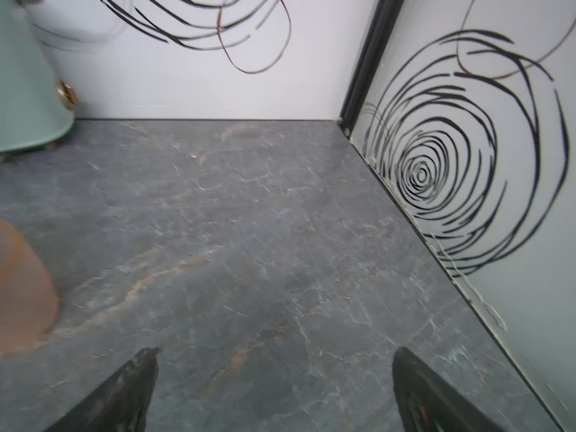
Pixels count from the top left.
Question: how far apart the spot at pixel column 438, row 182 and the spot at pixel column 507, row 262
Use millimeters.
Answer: About 126mm, straight-line.

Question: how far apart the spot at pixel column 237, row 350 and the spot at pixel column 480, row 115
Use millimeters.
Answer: About 370mm, straight-line.

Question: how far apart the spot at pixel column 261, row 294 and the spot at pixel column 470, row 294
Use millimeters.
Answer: About 279mm, straight-line.

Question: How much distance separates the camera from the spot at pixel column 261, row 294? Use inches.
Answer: The camera is 9.5in from the spot at pixel column 261, row 294.

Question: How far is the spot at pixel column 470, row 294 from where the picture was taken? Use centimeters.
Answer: It's 32.9cm away.

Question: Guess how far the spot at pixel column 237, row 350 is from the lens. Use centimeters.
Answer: The spot at pixel column 237, row 350 sits about 20.5cm away.

